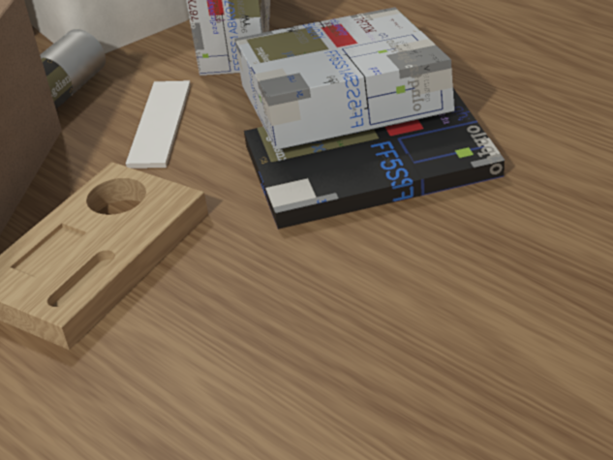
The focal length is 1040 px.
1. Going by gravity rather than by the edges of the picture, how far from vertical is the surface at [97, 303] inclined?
0 degrees
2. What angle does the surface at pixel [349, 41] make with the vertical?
80 degrees
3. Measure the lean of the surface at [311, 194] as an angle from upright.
90 degrees
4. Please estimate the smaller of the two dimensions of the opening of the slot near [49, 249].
1.8cm
